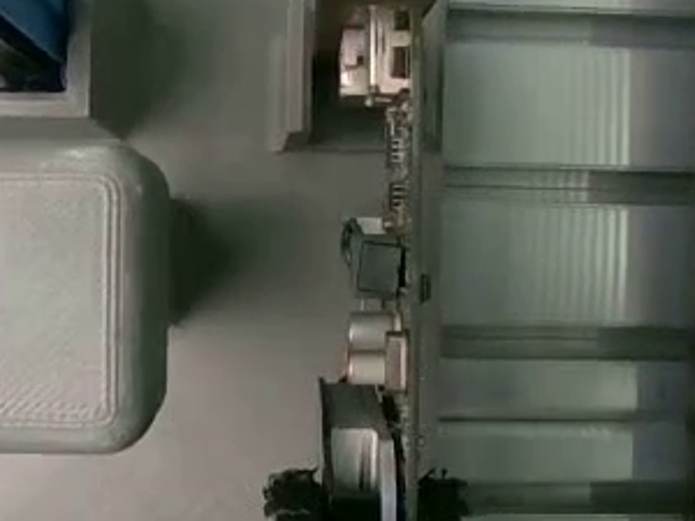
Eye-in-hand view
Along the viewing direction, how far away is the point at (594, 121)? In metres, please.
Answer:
0.229m
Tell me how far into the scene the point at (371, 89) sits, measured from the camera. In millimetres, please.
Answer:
141mm
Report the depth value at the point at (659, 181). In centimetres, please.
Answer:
23.0cm
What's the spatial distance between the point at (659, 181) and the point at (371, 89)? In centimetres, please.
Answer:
11.5cm
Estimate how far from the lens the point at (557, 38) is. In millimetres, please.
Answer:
227mm
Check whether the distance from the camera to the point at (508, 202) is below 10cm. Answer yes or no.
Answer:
no
